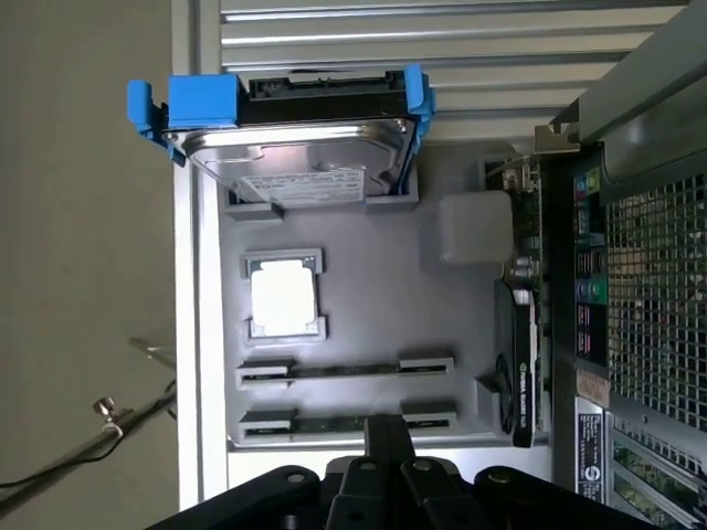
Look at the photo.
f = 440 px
Input: Depth to point x=24, y=162, please. [cm]
Output: 121.5
Input: Distance of the hard drive seen at x=298, y=133 from the lens in cm?
Output: 16.7
Input: How far away does the dark card seen at x=514, y=364 sit from the point where this was shot in cm?
Output: 23.5
Input: Who's closer to the camera, point x=520, y=188 or the ram seen at x=320, y=424?
Output: point x=520, y=188
Input: Measure the ram seen at x=320, y=424 to the dark card seen at x=514, y=364, straight line. [cm]
Output: 14.4
Input: Which is nearer to us in this shot, the loose processor seen at x=284, y=298 or point x=673, y=465?
Output: point x=673, y=465
Input: What's the camera depth reading for the parts tray seen at x=376, y=276 in cm?
Output: 30.9
